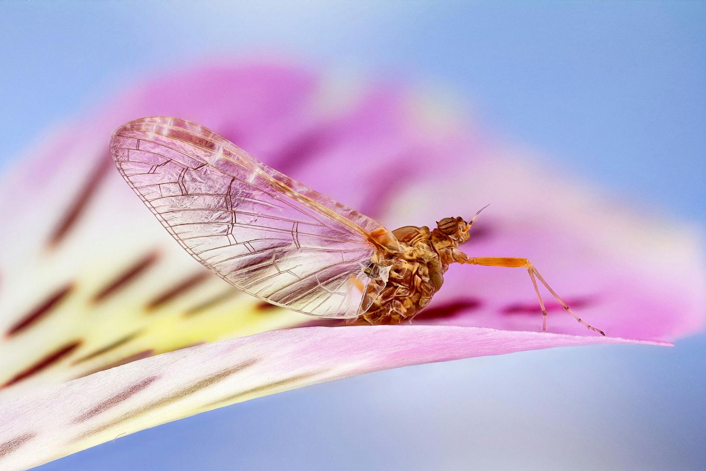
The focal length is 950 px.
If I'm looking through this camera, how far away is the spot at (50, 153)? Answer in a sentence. Along the camera's viewing axis, the spot at (50, 153) is 2.7 cm out.
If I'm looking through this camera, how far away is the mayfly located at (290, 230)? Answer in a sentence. Along the camera's viewing axis, the mayfly located at (290, 230) is 2.5 cm out.
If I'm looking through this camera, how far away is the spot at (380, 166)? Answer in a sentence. Along the camera's viewing axis, the spot at (380, 166) is 2.9 cm out.
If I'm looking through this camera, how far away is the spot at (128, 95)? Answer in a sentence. Along the camera's viewing axis, the spot at (128, 95) is 2.8 cm out.
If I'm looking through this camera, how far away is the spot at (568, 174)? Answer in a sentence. Along the camera's viewing axis, the spot at (568, 174) is 2.9 cm out.
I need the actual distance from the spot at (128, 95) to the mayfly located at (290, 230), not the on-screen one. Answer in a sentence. The vector from the spot at (128, 95) to the mayfly located at (290, 230) has a length of 0.7 cm.
